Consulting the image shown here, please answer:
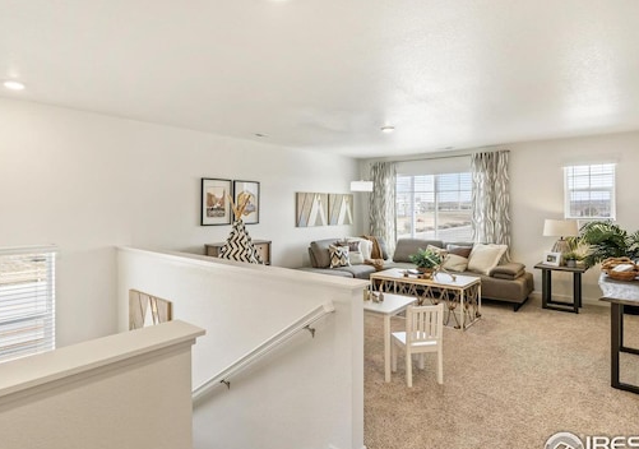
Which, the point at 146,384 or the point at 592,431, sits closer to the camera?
the point at 146,384

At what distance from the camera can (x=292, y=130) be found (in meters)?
5.04

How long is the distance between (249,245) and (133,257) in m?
1.39

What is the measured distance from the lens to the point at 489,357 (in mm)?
3892

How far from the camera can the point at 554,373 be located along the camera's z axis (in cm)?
356

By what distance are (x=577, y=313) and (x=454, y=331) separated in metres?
2.00

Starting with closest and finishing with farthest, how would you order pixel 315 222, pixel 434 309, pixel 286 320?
pixel 286 320, pixel 434 309, pixel 315 222

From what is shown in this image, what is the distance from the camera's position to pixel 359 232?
326 inches

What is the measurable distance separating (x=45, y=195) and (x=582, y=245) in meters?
7.05

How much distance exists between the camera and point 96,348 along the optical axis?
4.04 feet

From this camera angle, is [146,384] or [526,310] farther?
[526,310]

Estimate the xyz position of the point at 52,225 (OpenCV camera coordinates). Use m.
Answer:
(-2.70, 0.01, 3.62)

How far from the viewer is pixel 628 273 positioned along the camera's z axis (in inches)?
141

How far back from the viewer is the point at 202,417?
3.29 m

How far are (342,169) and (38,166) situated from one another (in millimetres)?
5285

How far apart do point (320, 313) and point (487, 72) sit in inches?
89.0

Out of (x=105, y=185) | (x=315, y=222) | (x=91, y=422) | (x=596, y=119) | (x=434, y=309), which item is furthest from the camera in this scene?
(x=315, y=222)

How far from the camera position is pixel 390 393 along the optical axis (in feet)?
10.4

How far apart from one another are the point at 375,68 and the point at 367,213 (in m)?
5.37

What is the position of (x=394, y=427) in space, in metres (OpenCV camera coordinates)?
(0.51, 1.41, 2.67)

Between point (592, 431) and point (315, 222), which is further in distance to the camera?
point (315, 222)

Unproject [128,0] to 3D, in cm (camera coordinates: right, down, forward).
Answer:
(-98, -114, 186)

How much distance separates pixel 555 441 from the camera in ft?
8.40
